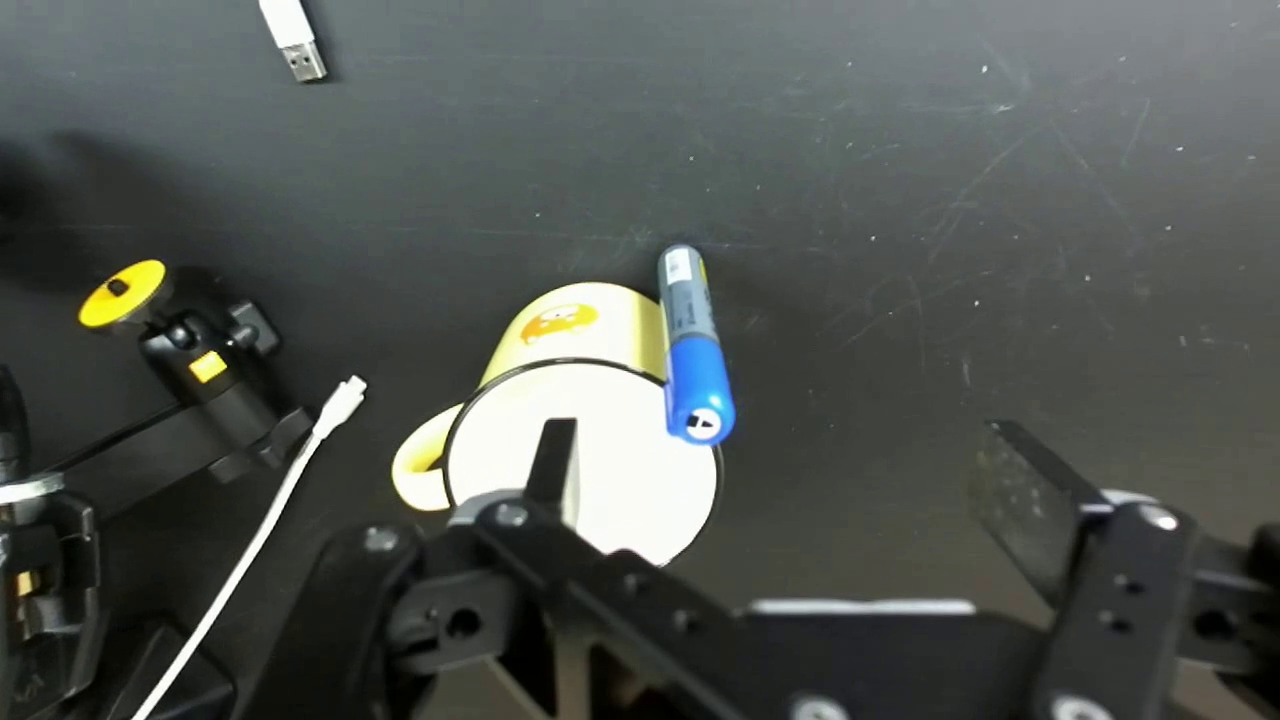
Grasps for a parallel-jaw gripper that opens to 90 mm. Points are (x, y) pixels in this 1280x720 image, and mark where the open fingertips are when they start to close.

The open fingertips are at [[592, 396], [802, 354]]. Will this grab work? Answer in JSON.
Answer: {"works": true}

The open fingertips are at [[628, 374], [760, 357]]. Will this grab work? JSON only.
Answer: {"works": true}

